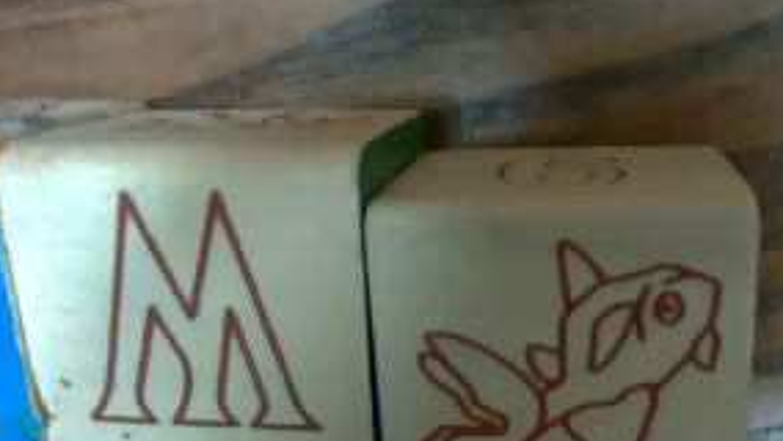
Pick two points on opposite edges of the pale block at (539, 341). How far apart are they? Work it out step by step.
Actual span ~ 3.0 cm
Edge pixels: (376, 341), (751, 341)
Apparent span = 751 - 376 = 375 px
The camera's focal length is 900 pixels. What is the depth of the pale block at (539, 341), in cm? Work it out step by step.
Depth = focal length * actual span / apparent span = 900 * 3.0 / 375 = 7.2 cm
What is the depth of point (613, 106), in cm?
9.3
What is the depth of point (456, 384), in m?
0.073
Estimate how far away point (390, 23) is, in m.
0.093
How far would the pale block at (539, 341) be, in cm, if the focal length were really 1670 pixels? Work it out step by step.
Depth = focal length * actual span / apparent span = 1670 * 3.0 / 375 = 13.4 cm
